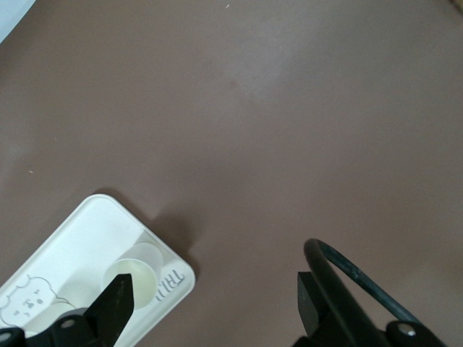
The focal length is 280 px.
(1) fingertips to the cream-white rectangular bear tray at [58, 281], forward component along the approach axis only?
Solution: ~27.7 centimetres
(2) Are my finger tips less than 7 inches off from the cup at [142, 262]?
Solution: no
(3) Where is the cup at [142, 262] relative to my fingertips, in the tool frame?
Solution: 10.9 centimetres to the left, 8.1 centimetres down and 20.3 centimetres forward
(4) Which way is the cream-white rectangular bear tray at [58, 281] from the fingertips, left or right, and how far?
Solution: 27.2 centimetres to the left
